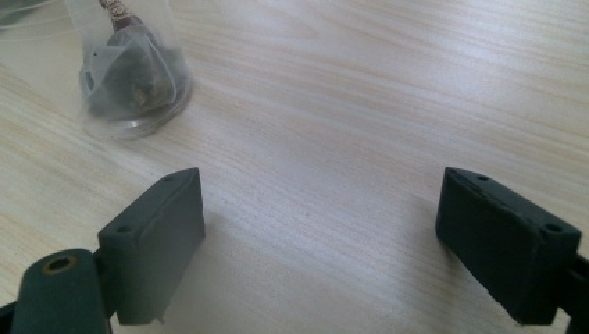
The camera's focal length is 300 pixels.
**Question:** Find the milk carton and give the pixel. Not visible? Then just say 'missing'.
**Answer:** missing

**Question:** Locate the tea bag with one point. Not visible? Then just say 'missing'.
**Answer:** (131, 77)

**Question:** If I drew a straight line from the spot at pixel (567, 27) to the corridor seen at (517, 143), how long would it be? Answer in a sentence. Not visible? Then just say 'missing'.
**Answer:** missing

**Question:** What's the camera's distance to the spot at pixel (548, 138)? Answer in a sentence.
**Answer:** That's 12.3cm.

